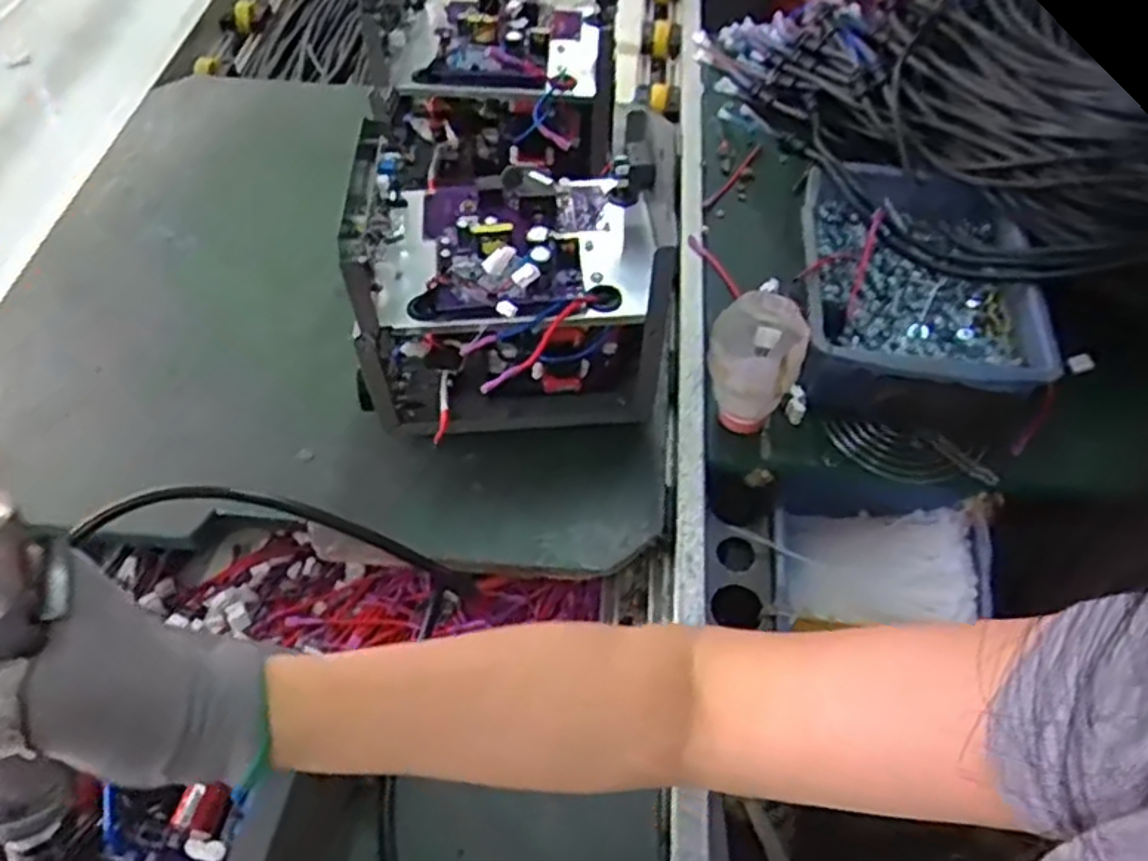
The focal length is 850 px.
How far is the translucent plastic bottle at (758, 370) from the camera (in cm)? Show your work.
Endpoints: (757, 289), (757, 432)
Real size ≈ 10.8 cm
Size in pixels = 432 - 289 = 143 px
Distance = focal length × real size / size in pixels = 850 × 10.8 / 143 = 64.2 cm
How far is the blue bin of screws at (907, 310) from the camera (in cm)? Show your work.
Endpoints: (802, 237), (1063, 372)
Real size ≈ 24.3 cm
Size in pixels = √((1063 - 802)² + (372 - 237)²) = 294 px
Distance = focal length × real size / size in pixels = 850 × 24.3 / 294 = 70.3 cm
